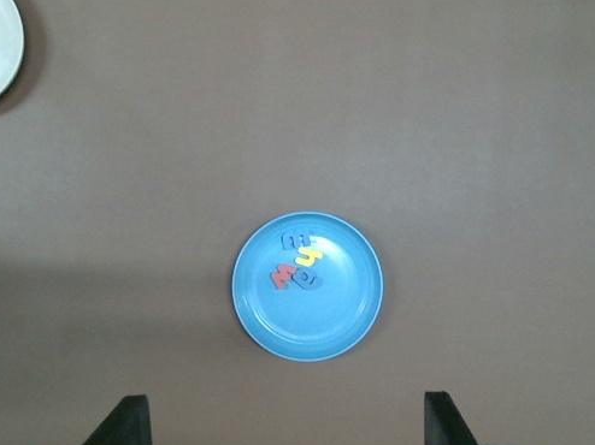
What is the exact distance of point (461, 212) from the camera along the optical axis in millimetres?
625

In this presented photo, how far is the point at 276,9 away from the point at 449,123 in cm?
28.0

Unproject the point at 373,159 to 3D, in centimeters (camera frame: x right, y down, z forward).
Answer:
(10.4, -8.5, 62.9)

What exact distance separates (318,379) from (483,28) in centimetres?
52.9

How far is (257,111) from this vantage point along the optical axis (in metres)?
0.63

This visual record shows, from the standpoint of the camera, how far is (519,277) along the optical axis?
0.62 m

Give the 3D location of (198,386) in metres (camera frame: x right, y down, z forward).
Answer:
(-0.135, 0.224, 0.637)

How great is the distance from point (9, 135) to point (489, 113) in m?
0.65

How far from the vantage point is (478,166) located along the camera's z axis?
2.048 ft

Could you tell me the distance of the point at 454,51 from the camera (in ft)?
2.05

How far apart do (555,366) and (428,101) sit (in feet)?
1.33

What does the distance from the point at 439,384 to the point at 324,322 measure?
180 millimetres

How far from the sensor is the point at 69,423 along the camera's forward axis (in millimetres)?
641

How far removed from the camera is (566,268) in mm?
621

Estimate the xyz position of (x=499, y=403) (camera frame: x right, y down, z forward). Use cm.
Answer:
(27.9, 25.1, 62.4)

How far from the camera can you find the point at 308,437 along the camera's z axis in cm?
63.1

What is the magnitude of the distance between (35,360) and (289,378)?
13.66 inches

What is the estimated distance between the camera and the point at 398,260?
628 mm
